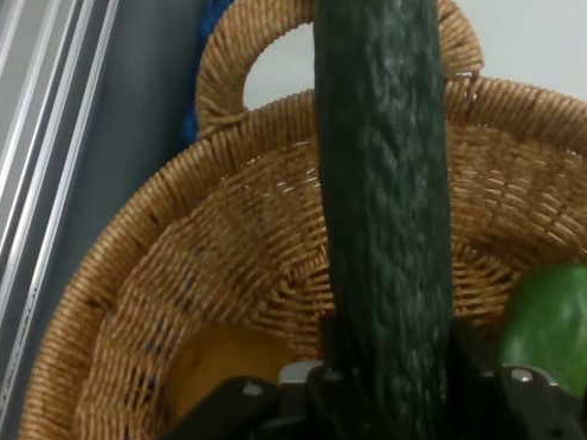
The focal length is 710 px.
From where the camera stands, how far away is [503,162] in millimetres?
292

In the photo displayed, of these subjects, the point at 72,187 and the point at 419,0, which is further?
the point at 72,187

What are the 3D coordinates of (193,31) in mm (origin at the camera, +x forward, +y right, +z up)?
(817, -114, 215)

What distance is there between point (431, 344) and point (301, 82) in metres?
0.266

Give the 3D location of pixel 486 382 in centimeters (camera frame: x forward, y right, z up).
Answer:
(14.1, 3.8, -3.2)

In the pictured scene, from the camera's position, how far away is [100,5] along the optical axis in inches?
21.70

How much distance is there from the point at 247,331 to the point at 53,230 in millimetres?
241

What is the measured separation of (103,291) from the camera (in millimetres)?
277

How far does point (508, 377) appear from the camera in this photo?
0.433ft

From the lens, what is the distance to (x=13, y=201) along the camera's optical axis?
0.453 meters

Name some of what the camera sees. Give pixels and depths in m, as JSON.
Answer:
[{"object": "cucumber", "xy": [384, 179], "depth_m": 0.154}, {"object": "basket", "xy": [159, 332], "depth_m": 0.302}]

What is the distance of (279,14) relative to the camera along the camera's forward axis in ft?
0.820

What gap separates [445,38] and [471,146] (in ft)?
0.165

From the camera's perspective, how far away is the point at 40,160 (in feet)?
1.565

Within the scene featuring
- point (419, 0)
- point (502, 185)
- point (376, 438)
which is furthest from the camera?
point (502, 185)

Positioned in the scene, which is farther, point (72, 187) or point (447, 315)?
point (72, 187)

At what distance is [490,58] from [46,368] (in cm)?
27.0

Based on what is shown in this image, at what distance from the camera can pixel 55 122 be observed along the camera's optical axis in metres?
0.491
